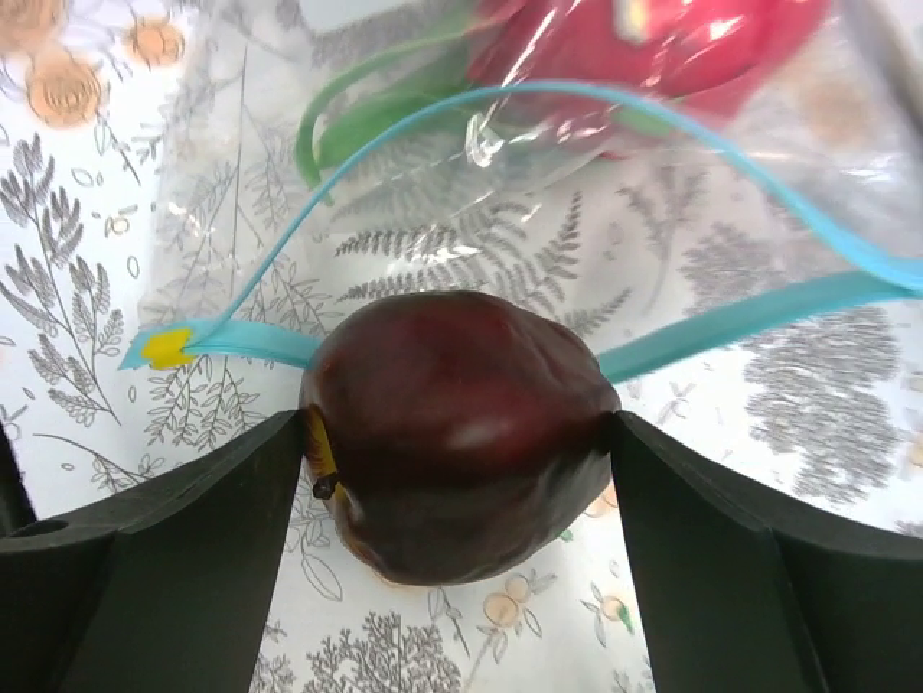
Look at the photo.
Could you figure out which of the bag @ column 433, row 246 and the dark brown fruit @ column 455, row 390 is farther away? the bag
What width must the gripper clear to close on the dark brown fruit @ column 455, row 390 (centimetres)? 7.6 cm
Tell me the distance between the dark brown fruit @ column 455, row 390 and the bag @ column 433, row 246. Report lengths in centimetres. 11.0 cm
